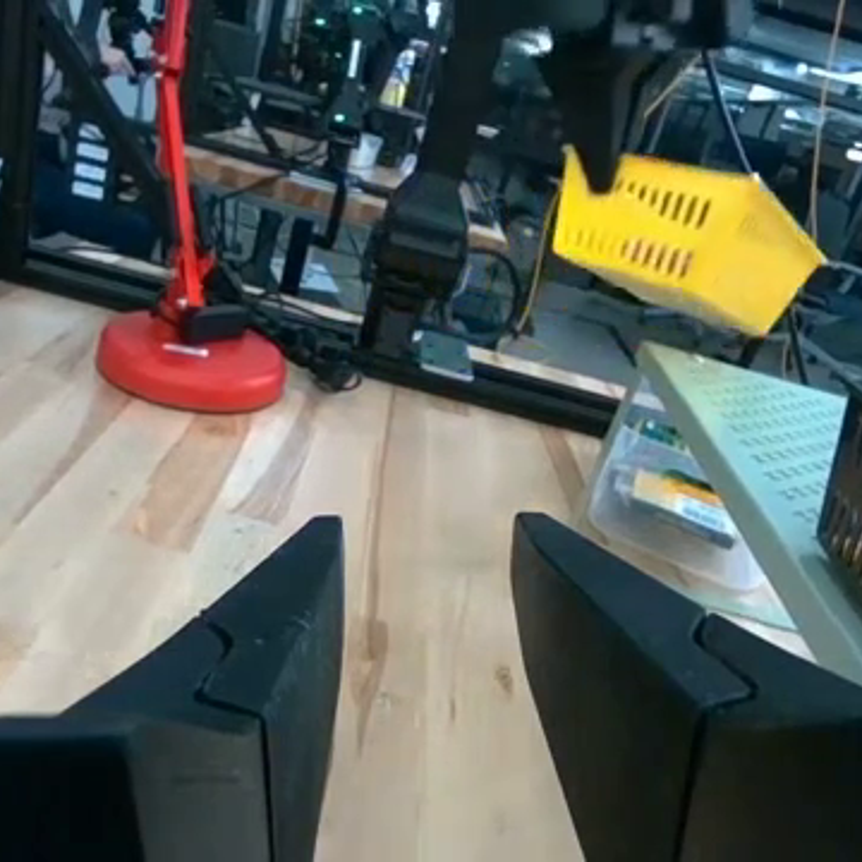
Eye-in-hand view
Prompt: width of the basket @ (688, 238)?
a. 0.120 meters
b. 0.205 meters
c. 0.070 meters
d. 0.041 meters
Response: c

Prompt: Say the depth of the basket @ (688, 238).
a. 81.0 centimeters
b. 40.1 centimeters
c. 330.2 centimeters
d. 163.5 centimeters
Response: b

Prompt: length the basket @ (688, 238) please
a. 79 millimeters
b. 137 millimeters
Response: b

